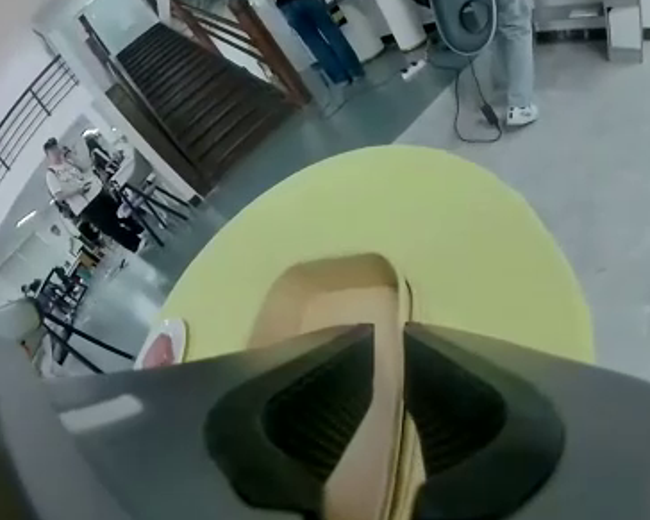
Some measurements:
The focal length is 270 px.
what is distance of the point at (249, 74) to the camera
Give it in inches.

approximately 110.6 in

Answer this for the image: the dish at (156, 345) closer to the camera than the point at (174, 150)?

yep

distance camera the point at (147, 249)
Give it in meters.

approximately 2.805 m

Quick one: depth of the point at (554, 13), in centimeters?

approximately 87.4 cm

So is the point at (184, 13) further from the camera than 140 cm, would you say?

yep

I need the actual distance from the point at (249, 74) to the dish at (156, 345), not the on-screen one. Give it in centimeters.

approximately 343.2 cm

